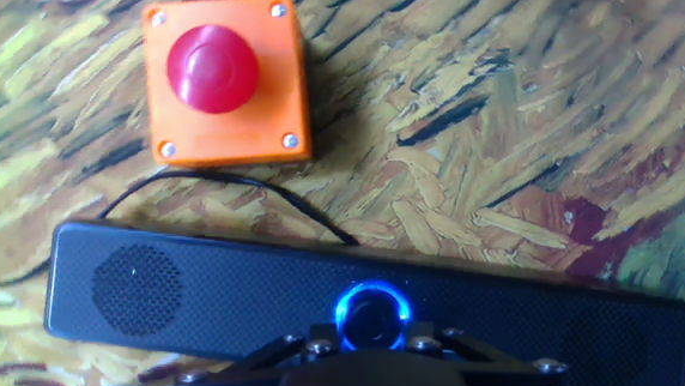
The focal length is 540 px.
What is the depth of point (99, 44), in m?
0.321
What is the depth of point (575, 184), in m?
0.329
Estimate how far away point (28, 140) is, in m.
0.317
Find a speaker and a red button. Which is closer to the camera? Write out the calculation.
Speaker: at (159, 289), depth: about 26.5 cm
Red button: at (211, 60), depth: about 23.0 cm
Comparison: 23.0 < 26.5
Closer: red button
